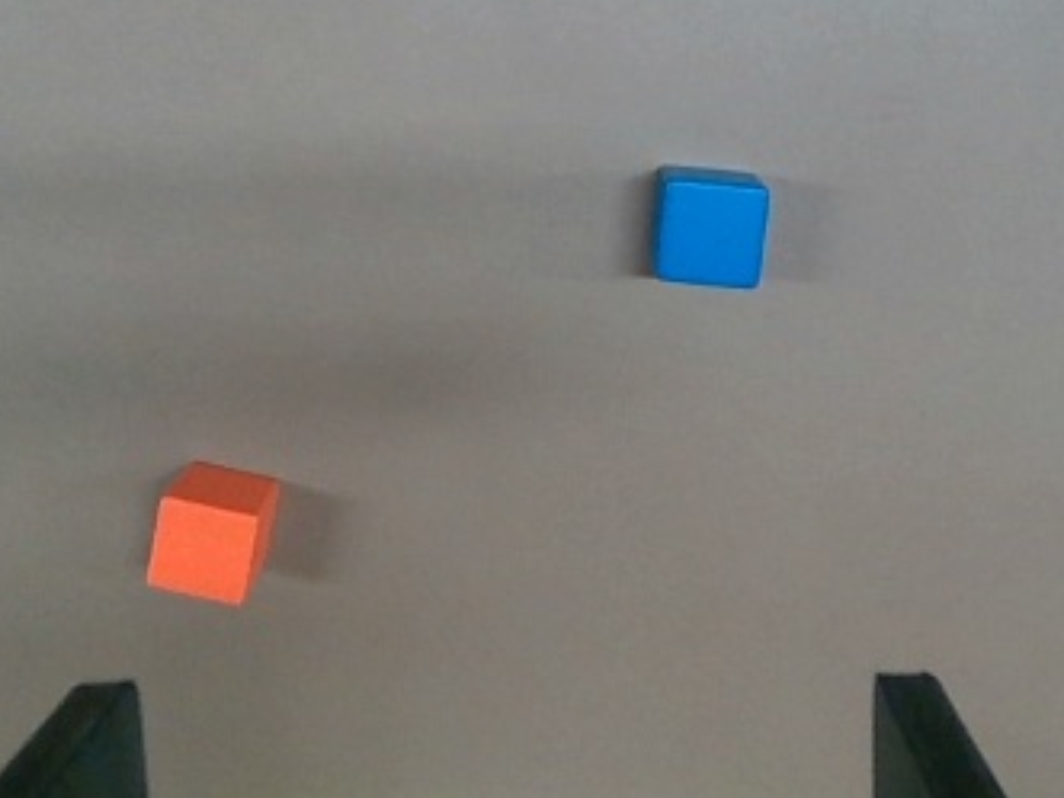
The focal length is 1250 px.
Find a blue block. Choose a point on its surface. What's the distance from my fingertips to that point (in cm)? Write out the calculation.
Where the fingertips would meet: at (509, 697), depth ≈ 16.4 cm
Blue block: at (706, 216), depth ≈ 58.5 cm
Ahead = object depth - fingertip depth = 58.5 - 16.4 = 42.1 cm
Right of the fingertips ≈ 6.5 cm
Down from the fingertips ≈ -7.3 cm
Straight-line distance = √(ahead² + right² + down²) = √(42.1² + 6.5² + (-7.3)²) = 43.2 cm
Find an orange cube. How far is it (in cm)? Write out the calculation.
Location: (216, 520)
Edges: (199, 594), (227, 469)
Size in the image = √((227 - 199)² + (594 - 469)²) = 128 px
Physical size ≈ 6.4 cm
Distance from the camera = focal length × physical size / size in the image = 1250 × 6.4 / 128 = 62.5 cm
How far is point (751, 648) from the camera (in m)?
0.684
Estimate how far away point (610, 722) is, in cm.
69.3
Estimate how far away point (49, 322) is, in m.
0.645
